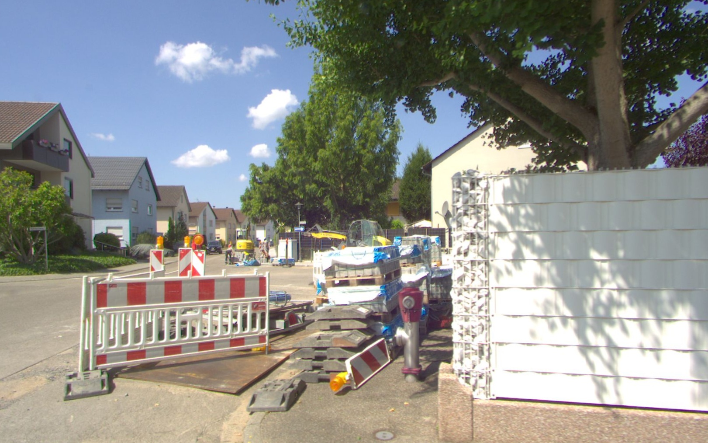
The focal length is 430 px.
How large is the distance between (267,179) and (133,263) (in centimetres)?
1094

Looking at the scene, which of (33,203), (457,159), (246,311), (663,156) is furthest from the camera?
(457,159)

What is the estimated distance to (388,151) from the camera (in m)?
29.9

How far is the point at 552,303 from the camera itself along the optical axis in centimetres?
318

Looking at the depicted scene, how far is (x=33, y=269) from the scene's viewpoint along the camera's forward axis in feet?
64.3

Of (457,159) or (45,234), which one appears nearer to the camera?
(45,234)

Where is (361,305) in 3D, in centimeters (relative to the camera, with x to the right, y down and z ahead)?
(9, 104, 552)

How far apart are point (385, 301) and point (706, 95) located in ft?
12.2

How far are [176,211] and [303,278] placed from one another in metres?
54.1

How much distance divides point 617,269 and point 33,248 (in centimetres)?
2549

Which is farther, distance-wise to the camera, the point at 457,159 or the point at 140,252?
the point at 140,252

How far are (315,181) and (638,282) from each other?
32431 mm

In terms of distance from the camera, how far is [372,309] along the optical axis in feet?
18.0

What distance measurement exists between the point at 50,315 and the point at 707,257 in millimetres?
9662

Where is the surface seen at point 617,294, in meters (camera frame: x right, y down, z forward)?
(1.87, 0.50, 3.11)

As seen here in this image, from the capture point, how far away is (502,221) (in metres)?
3.27

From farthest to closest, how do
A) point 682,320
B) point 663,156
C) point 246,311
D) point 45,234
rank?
point 45,234 → point 246,311 → point 663,156 → point 682,320

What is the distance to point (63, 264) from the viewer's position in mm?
21108

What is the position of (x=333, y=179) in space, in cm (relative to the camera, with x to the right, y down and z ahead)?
(-146, -274, 2929)

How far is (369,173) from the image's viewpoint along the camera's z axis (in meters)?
29.8

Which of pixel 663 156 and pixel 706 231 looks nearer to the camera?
pixel 706 231

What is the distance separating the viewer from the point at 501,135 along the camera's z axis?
25.4ft

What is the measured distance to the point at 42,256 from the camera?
2233 centimetres
